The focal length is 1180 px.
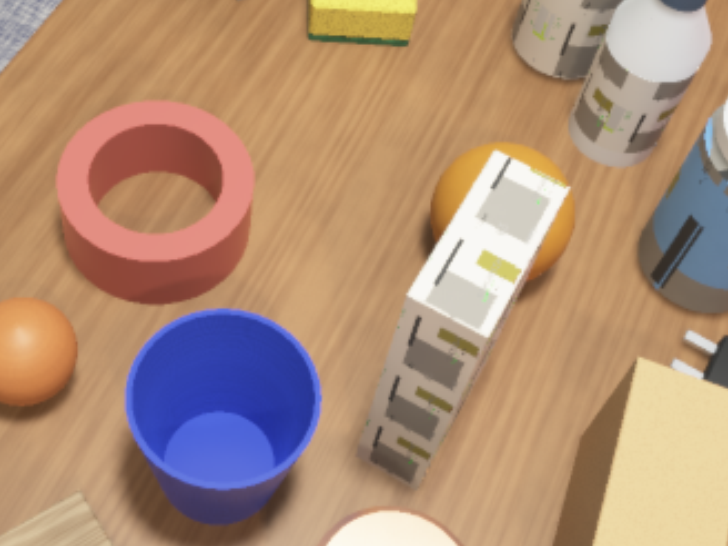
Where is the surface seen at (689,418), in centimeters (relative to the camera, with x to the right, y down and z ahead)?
(15.1, 6.7, 56.4)

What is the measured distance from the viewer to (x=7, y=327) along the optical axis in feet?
1.931

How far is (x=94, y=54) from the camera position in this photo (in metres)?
0.757

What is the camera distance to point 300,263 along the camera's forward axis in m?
0.696

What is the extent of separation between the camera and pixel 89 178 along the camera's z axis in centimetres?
66.0

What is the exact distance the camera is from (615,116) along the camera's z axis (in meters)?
0.724

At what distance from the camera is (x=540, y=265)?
2.181 feet

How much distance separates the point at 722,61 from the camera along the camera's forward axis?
0.823 meters

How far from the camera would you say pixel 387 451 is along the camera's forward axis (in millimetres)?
614

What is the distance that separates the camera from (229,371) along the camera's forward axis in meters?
0.609
